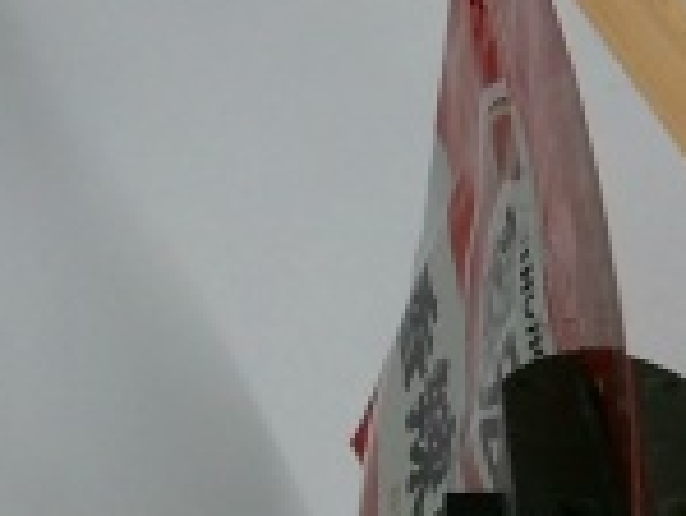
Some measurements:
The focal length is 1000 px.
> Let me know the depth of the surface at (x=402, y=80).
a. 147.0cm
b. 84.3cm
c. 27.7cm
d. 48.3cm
d.
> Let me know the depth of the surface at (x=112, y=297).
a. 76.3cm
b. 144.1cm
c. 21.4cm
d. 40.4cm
d.
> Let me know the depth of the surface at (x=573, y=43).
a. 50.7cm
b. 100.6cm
a.
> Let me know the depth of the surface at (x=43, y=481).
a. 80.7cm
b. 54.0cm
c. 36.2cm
c.
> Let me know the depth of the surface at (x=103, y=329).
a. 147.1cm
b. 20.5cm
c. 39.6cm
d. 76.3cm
c.
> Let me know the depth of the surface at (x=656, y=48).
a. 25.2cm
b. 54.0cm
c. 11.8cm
b.
